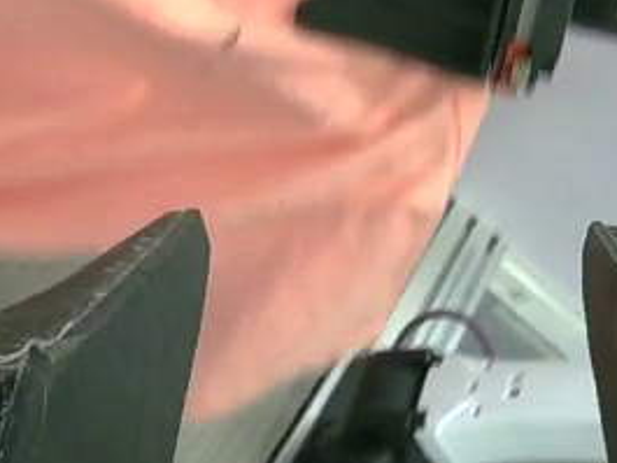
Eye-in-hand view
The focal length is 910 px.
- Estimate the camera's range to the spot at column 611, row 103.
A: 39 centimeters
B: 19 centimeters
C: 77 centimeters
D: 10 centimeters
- C: 77 centimeters
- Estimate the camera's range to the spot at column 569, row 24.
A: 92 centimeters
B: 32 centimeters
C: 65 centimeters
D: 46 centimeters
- B: 32 centimeters
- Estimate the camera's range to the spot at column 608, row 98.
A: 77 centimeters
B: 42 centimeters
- A: 77 centimeters
